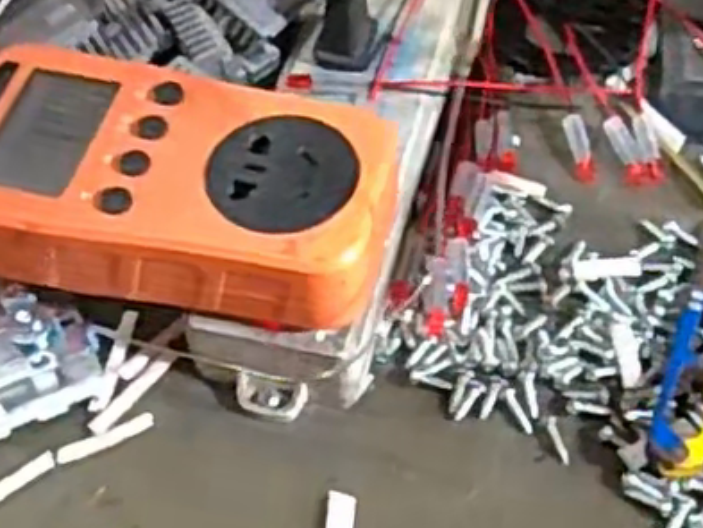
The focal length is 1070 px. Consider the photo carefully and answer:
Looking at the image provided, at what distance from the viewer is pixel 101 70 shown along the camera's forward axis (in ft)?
1.048

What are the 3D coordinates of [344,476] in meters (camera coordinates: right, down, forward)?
(-0.002, 0.062, 0.314)

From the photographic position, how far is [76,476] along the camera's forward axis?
12.50 inches

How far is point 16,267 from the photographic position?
299 mm

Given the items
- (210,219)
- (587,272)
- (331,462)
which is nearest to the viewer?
(210,219)

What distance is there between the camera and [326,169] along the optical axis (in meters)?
0.295

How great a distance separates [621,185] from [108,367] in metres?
0.186

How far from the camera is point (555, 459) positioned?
31.8 centimetres

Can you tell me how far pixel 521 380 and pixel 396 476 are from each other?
0.165 feet

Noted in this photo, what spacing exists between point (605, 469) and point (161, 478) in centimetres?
13.1

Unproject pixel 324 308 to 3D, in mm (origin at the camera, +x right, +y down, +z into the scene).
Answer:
(-7, 12, 287)

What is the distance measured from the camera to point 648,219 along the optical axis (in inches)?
14.52

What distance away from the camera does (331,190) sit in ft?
0.953

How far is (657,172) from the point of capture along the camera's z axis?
1.249ft

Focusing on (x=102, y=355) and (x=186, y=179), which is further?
(x=102, y=355)

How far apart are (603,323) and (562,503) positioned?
0.207 feet

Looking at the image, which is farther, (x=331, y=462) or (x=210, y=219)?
(x=331, y=462)

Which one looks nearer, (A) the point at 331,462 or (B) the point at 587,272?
(A) the point at 331,462

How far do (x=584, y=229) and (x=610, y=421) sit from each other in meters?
0.073

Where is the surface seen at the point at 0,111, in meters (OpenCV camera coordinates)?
(-0.101, -0.044, 0.312)

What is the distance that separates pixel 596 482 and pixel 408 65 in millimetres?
151

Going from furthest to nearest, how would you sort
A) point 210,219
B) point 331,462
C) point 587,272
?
point 587,272
point 331,462
point 210,219

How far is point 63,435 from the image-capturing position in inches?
12.73
